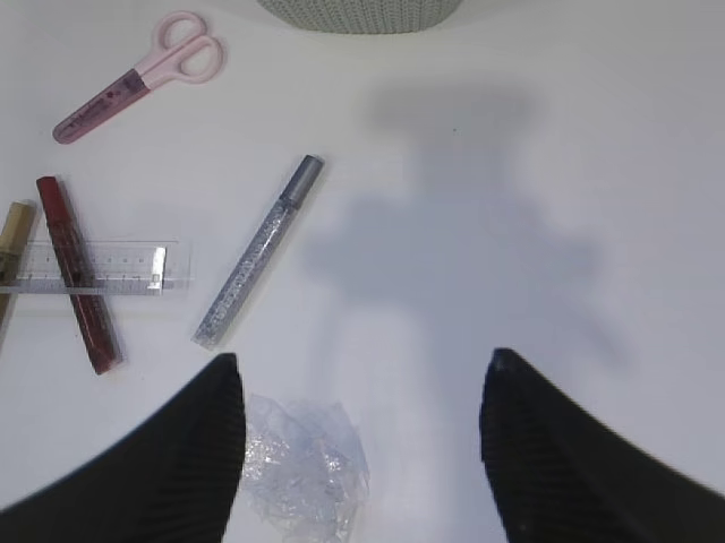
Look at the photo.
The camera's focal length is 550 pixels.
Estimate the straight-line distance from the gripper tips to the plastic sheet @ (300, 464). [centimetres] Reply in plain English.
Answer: The distance separating the plastic sheet @ (300, 464) from the fingertips is 21.6 centimetres.
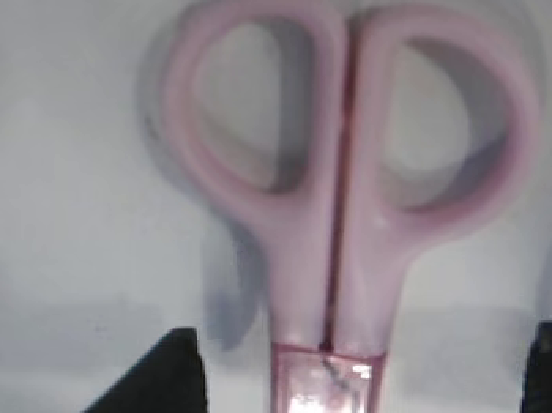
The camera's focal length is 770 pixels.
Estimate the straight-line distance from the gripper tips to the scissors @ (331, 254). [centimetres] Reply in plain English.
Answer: The distance separating the scissors @ (331, 254) from the fingertips is 1.9 centimetres.
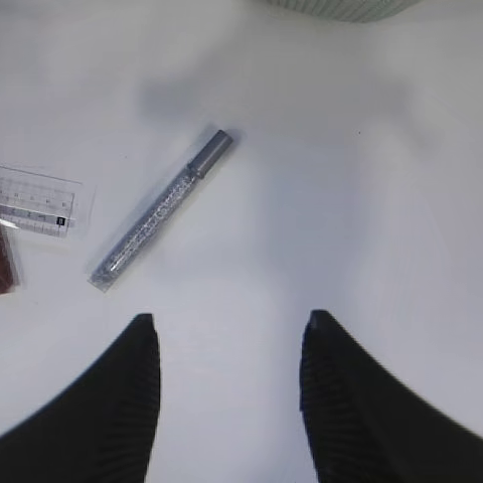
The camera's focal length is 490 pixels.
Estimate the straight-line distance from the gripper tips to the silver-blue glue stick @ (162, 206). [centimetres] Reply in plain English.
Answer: The distance separating the silver-blue glue stick @ (162, 206) from the fingertips is 20.0 centimetres.
